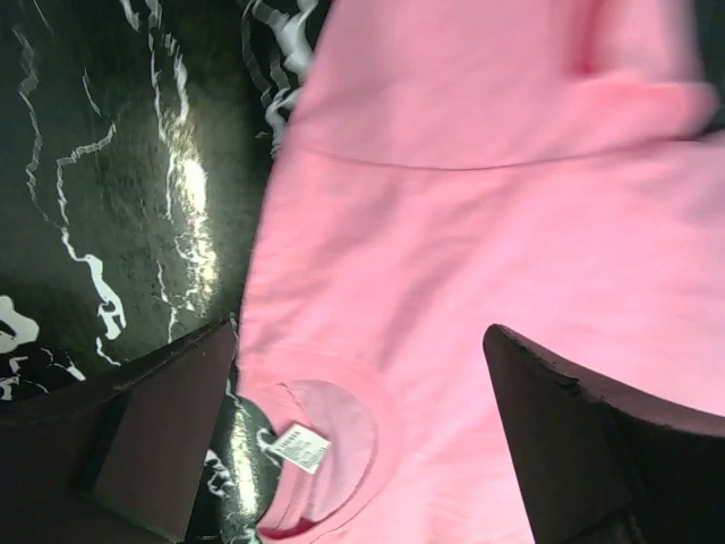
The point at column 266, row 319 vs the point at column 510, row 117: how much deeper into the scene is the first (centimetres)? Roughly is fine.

The gap is 3 cm.

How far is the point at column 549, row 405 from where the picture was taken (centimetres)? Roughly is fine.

That's 10 cm.

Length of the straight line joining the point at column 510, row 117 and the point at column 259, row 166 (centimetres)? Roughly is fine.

It comes to 12 cm.

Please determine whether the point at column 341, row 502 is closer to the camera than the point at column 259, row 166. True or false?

false

